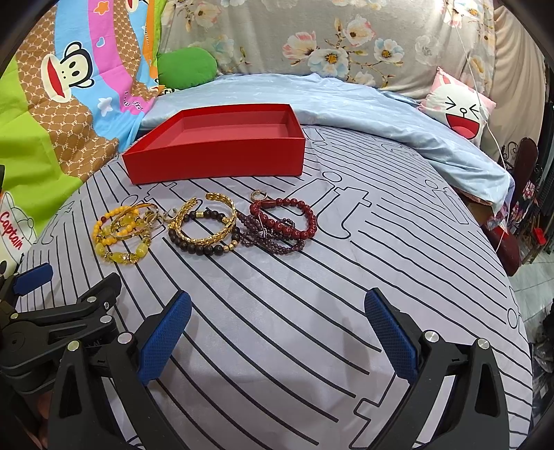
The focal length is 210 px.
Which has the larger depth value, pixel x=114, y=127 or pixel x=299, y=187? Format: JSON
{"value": "pixel x=114, y=127"}
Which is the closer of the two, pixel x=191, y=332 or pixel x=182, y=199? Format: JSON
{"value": "pixel x=191, y=332"}
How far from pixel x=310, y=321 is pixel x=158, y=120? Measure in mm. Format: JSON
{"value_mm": 542}
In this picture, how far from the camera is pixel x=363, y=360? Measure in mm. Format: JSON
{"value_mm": 113}
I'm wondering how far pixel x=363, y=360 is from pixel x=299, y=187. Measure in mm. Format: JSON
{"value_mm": 189}
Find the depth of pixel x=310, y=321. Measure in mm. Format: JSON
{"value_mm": 135}
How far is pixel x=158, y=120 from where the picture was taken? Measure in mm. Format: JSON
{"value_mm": 417}
